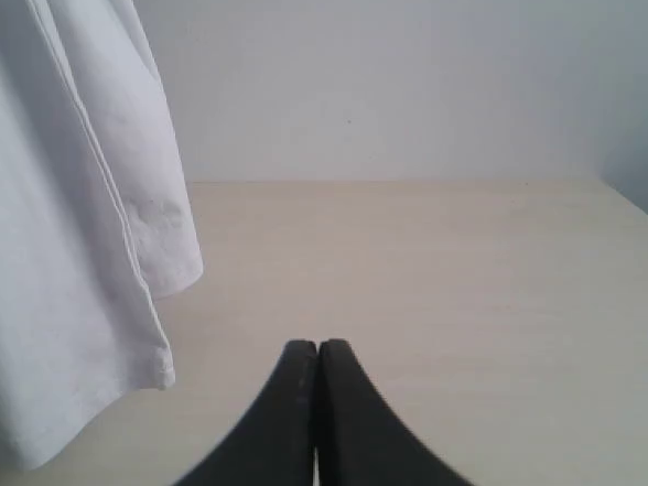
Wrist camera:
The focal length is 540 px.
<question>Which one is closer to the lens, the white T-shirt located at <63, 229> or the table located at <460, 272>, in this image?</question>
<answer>the white T-shirt</answer>
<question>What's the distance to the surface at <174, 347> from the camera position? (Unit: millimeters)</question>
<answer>~416 mm</answer>
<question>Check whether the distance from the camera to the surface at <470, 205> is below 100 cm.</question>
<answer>yep</answer>
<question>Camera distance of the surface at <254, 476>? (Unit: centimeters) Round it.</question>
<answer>~7 cm</answer>
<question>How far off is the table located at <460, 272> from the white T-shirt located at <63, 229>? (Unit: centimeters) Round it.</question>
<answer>~37 cm</answer>
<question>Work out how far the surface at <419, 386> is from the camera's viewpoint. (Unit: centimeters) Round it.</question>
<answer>~39 cm</answer>
